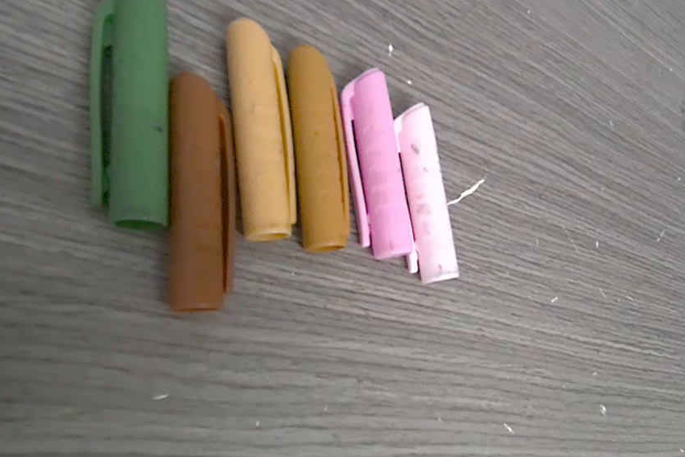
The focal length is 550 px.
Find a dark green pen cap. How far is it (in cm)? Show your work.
Position in the image: (130, 21)
Edges: (91, 106), (167, 106)
Span in pixels = 167 − 91 = 76 px
Physical span ≈ 1.9 cm
Distance = focal length × physical span ÷ span in pixels = 550 × 1.9 ÷ 76 = 13.8 cm
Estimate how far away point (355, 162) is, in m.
0.18
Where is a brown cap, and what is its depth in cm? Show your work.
Position in the image: (202, 125)
Edges: (201, 310), (203, 79)
Span in pixels = √((203 − 201)² + (310 − 79)²) = 231 px
Physical span ≈ 5.8 cm
Distance = focal length × physical span ÷ span in pixels = 550 × 5.8 ÷ 231 = 13.8 cm
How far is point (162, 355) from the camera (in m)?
0.14
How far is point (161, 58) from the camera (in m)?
0.14
